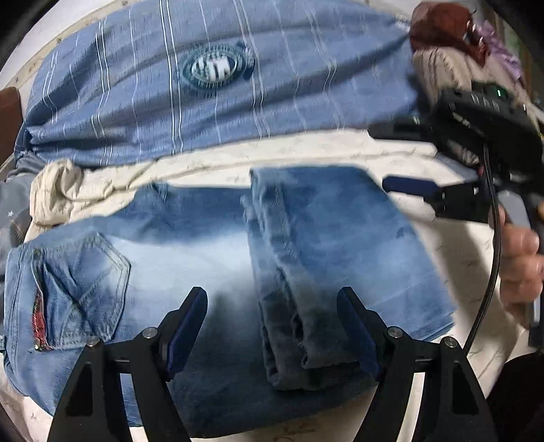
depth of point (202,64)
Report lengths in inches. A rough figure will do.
Its depth is about 12 inches.
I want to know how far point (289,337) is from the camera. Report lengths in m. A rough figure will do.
I'd say 0.11 metres.
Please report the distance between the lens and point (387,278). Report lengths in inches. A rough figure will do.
Maybe 5 inches.
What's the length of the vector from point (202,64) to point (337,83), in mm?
It comes to 278 millimetres.
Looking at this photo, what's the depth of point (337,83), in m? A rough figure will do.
Point (337,83) sits about 0.37 metres away.
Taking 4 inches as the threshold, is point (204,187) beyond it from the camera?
Yes.
